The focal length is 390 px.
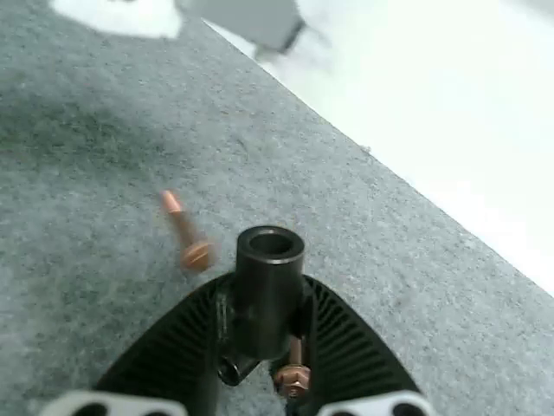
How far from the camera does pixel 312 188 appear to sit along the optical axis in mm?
363

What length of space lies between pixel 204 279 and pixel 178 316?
0.448ft

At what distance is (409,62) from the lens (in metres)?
0.428

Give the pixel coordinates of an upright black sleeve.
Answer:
(270,255)

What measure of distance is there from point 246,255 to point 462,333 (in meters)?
0.248

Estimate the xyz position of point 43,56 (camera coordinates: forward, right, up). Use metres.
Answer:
(0.347, -0.216, 0.135)

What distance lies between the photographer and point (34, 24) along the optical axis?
0.383 m

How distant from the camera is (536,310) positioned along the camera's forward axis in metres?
0.359

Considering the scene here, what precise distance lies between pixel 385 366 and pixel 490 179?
1.231 ft

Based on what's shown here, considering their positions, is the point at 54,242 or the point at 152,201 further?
the point at 152,201

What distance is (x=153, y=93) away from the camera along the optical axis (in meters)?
0.378

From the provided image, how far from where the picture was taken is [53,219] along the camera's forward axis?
22.4 centimetres

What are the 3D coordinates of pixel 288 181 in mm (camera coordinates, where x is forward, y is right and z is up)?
(356, 2, 25)

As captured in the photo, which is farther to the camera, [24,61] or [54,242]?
[24,61]

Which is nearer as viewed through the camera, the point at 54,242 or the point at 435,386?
the point at 54,242

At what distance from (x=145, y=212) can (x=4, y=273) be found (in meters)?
0.086

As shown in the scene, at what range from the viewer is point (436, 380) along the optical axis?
0.249 metres

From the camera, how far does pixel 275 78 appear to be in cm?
53.7
